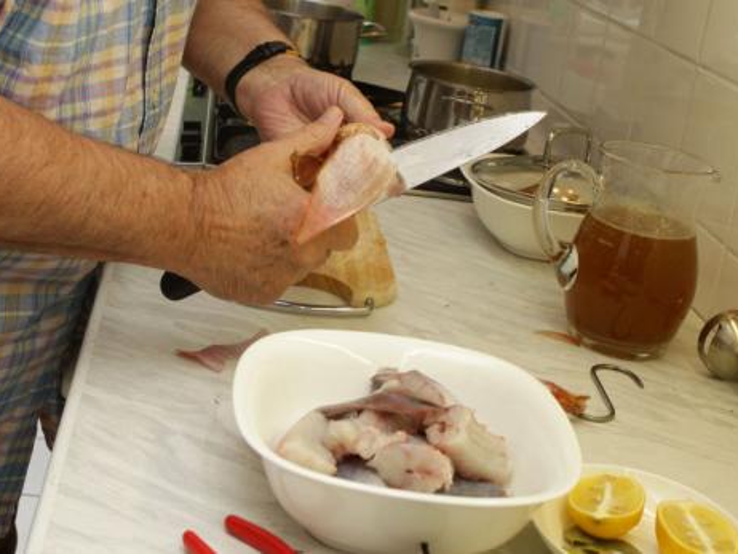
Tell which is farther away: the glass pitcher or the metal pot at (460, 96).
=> the metal pot
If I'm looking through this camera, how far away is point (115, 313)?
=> 1.66m
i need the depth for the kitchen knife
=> 1.63m
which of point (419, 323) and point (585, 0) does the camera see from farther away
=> point (585, 0)
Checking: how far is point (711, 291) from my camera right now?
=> 1.84m
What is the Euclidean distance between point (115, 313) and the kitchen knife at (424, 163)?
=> 0.31m
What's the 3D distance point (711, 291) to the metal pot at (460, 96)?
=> 0.52m
